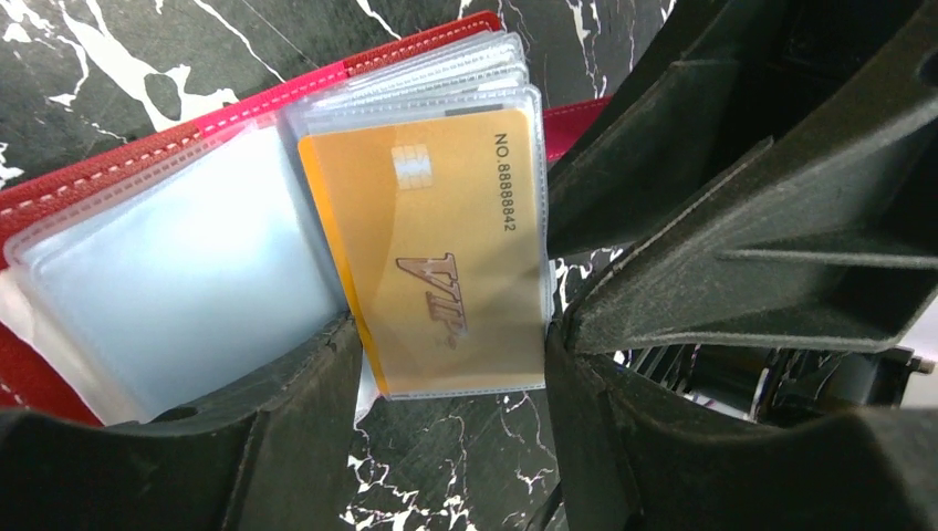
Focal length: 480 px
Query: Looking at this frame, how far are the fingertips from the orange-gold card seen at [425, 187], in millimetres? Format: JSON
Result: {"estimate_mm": 55}
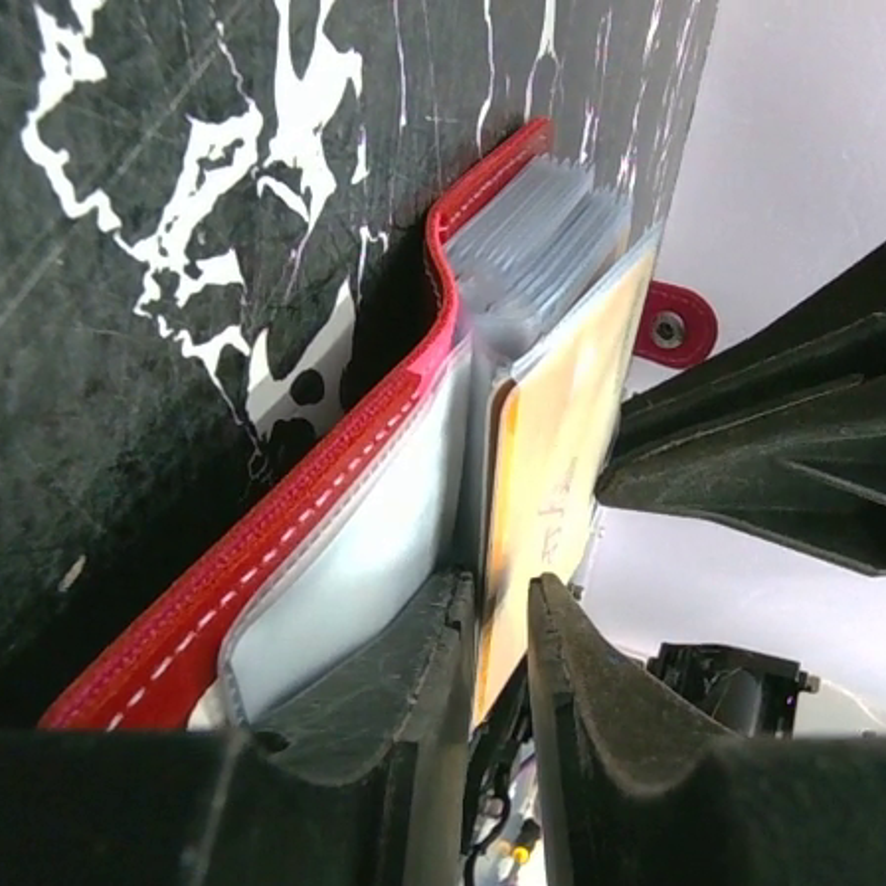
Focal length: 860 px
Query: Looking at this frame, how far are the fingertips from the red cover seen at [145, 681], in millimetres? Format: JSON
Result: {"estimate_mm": 83}
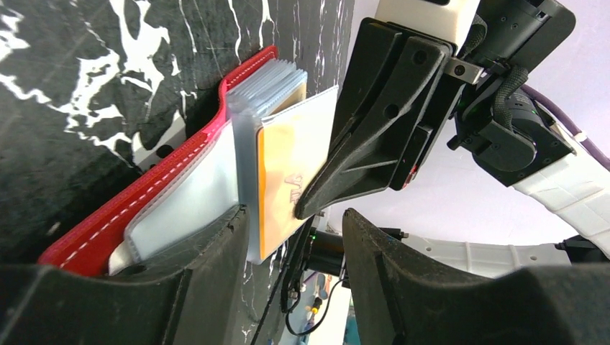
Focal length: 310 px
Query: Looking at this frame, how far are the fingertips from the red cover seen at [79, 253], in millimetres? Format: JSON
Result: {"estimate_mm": 91}
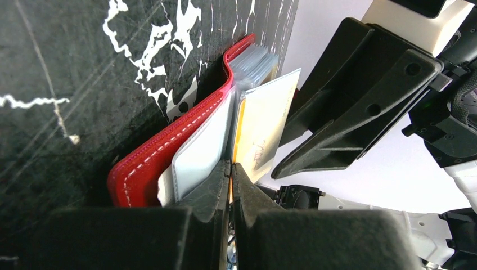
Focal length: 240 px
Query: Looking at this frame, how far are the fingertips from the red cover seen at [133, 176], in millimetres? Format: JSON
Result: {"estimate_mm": 85}
